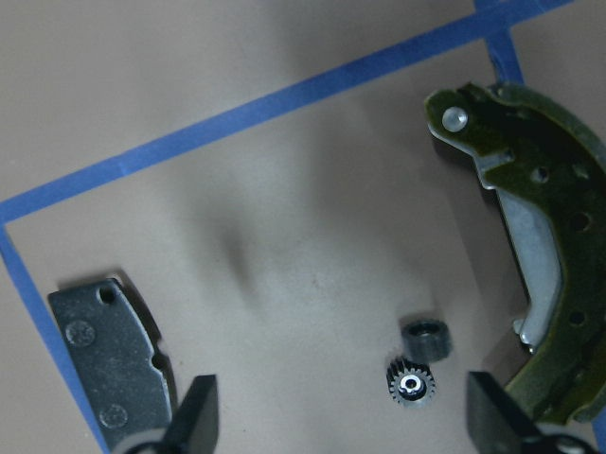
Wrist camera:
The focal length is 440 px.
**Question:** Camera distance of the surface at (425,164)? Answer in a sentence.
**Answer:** From where the picture was taken, the surface at (425,164) is about 19.2 centimeters away.

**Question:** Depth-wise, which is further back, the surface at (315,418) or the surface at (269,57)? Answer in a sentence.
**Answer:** Depth comparison of the surface at (315,418) and the surface at (269,57): the farther is the surface at (315,418).

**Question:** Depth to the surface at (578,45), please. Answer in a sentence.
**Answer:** The camera sees the surface at (578,45) at a depth of 18.0 centimeters.

